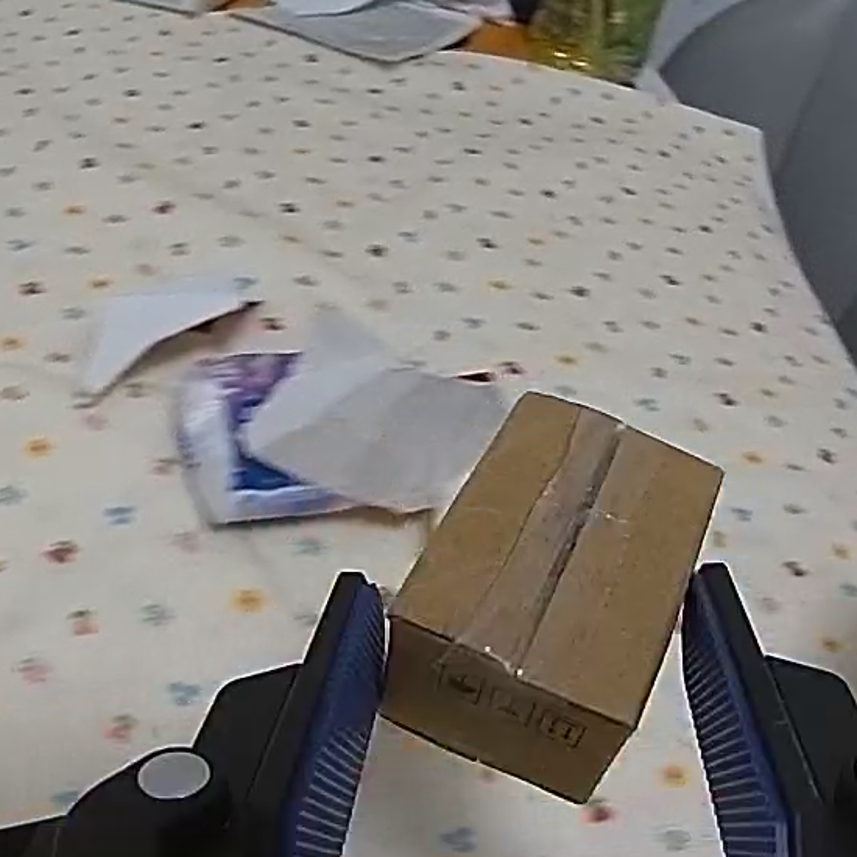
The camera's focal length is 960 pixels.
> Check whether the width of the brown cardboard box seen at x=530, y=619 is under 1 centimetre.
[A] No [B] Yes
[A]
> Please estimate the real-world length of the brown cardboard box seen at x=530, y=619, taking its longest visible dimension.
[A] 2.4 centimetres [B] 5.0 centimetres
[B]
